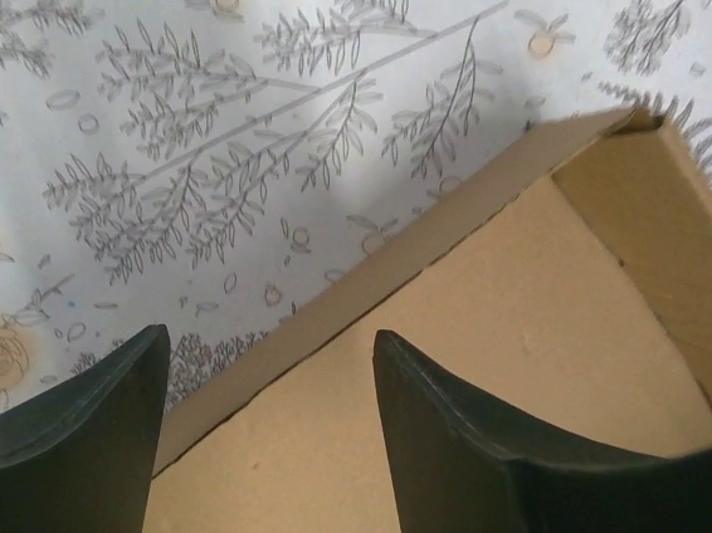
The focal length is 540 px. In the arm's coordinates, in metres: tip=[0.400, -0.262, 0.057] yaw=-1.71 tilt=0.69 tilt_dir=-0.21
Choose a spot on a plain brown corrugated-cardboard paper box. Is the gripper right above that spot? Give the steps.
Plain brown corrugated-cardboard paper box: pixel (570, 282)
Where the gripper would land: (267, 294)
Gap right in the picture ≈ 0.113 m
Gap up in the picture ≈ 0.005 m
Picture right, in the arm's axes = (cos(yaw), sin(yaw)) = (cos(-1.71), sin(-1.71)) = (-0.139, -0.990)
Picture up, in the arm's axes = (-sin(yaw), cos(yaw)) = (0.990, -0.139)
Move = gap right × picture right + gap up × picture up = 0.113 × (-0.139, -0.990) + 0.005 × (0.990, -0.139) = (-0.011, -0.113) m
Target = tip + move = (0.400, -0.262) + (-0.011, -0.113) = (0.389, -0.375) m
Length of the move = √((-0.011)² + (-0.113)²) = 0.114 m
Lined up (within 0.02 m)? 0.114 ≥ 0.02, so no
